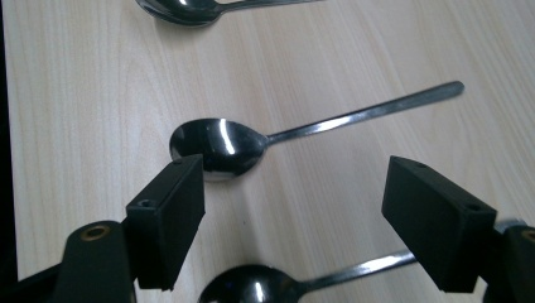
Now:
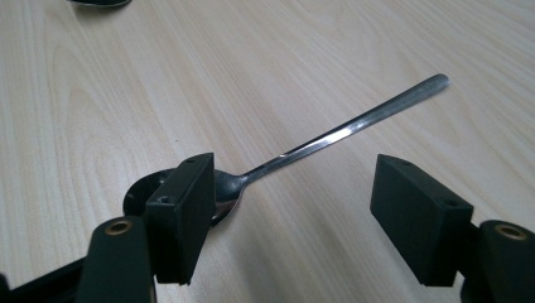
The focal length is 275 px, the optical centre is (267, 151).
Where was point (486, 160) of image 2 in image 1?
out of view
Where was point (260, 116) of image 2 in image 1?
[331, 216]
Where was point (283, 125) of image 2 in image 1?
[351, 233]
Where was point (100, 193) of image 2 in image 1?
hidden
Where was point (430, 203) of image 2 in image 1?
on the gripper
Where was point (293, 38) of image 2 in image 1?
[383, 126]
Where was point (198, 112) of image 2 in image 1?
[271, 194]
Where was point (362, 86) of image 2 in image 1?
hidden
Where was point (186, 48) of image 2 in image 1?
[269, 105]
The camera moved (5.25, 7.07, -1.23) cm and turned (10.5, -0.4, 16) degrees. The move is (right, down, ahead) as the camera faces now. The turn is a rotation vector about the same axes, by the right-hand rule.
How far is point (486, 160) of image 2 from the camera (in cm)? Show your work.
Match in image 1: out of view, so can't triangulate
Depth by eye ~ 14.1 cm
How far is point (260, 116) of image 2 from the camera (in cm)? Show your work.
Match in image 1: (331, 216)
Lens distortion: small
Without the rotation = (331, 216) rotated by (-10.5, 0.4, -16) degrees = (360, 249)
Parallax in y = 249 - 116 = 133 px
Pixels from centre = 249 - 151 = 98 px
Depth = (focal length * move down - pixels from centre * move ahead) / parallax = (275 * 7.07 - 98 * (-1.23)) / 133 = (1944.25 - (-120.54)) / 133 = 2064.79 / 133 = 15.5 cm
